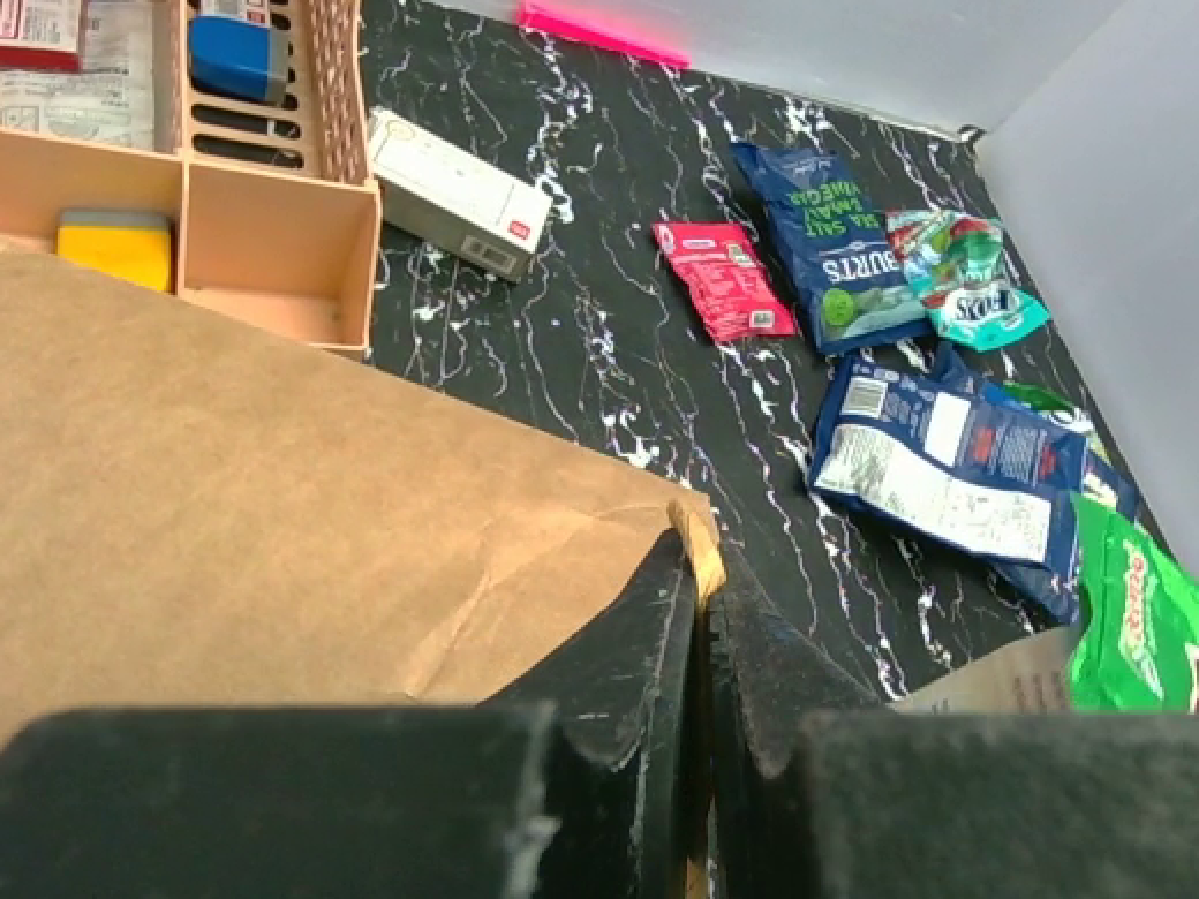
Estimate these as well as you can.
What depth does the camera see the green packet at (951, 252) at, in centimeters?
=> approximately 78.7 cm
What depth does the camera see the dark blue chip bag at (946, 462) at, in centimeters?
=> approximately 64.3 cm
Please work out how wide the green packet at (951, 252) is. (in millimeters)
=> approximately 84 mm
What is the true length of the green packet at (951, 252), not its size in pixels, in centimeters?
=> approximately 13.6 cm
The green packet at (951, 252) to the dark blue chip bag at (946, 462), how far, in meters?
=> approximately 0.234 m
